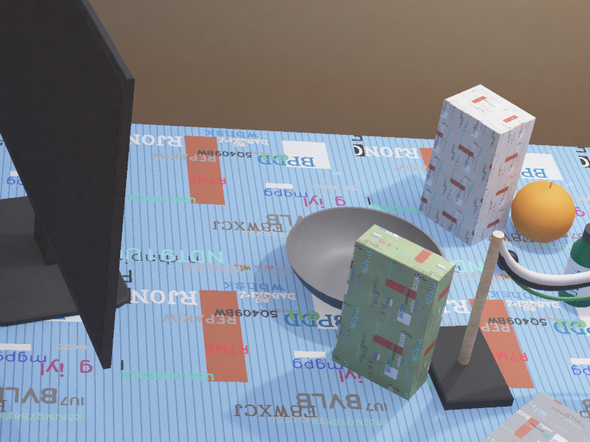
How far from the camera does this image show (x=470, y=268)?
5.768ft

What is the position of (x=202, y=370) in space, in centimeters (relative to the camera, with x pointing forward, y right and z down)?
(154.4, -10.0, 16.1)

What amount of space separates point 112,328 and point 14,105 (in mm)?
366

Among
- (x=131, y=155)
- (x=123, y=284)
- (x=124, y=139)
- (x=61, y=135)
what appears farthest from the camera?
(x=131, y=155)

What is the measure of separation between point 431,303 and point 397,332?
64 millimetres

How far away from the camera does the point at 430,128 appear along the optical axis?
6.997 feet

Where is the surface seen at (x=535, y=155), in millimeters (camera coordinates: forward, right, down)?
(1990, 333, -91)

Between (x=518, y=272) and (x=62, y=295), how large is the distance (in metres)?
0.502

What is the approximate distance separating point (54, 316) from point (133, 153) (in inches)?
13.66

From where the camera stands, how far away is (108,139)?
1295 mm

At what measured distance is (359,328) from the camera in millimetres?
1541

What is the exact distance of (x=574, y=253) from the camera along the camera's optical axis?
1695 mm

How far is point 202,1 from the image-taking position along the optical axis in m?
1.962

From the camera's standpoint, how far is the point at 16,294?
5.210 ft

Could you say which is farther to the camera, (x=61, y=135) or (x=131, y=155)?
(x=131, y=155)

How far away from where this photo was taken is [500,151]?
5.636 feet

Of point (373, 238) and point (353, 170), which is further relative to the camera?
point (353, 170)

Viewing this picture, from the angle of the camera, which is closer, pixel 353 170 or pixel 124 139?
pixel 124 139

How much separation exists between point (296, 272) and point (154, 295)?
163 millimetres

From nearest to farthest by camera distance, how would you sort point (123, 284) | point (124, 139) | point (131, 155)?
point (124, 139) → point (123, 284) → point (131, 155)

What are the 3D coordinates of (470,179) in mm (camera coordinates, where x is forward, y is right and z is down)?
(1755, 215, -51)

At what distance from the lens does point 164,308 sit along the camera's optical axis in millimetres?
1619

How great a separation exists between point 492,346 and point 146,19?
0.683 m
